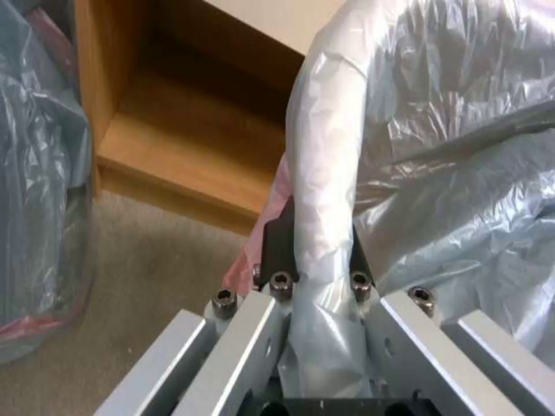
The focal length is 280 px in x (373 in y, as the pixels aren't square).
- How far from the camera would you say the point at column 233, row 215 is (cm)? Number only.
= 46.3
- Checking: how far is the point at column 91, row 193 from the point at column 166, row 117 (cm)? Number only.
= 14.8
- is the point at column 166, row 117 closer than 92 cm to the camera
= Yes.
